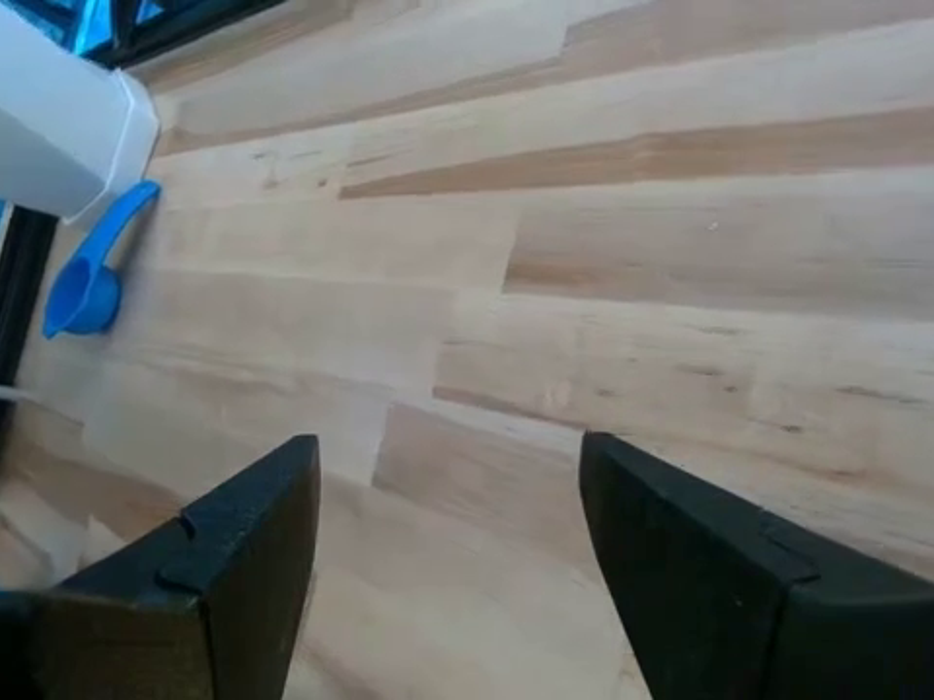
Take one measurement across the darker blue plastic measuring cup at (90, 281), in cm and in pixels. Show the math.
Physical size ≈ 11.4 cm
Edges: (72, 333), (123, 190)
Size in pixels = √((123 − 72)² + (333 − 190)²) = 152 px
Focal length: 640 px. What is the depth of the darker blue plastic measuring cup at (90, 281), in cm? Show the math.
Distance from the camera = focal length × physical size / size in pixels = 640 × 11.4 / 152 = 48.0 cm
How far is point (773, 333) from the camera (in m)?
0.186
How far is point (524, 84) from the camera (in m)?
0.268
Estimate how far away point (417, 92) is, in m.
0.310
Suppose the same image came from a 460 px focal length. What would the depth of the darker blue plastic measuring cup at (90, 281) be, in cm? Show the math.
Distance from the camera = focal length × physical size / size in pixels = 460 × 11.4 / 152 = 34.5 cm
